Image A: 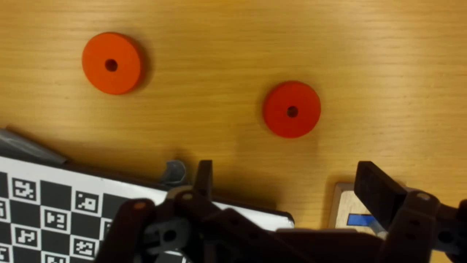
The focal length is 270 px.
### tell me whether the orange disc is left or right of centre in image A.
Left.

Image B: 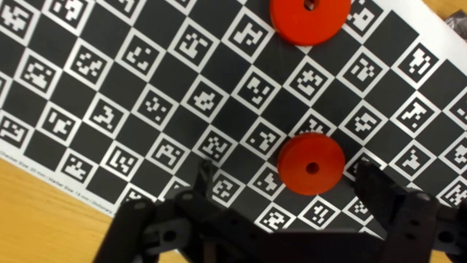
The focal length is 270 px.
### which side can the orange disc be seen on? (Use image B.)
Right.

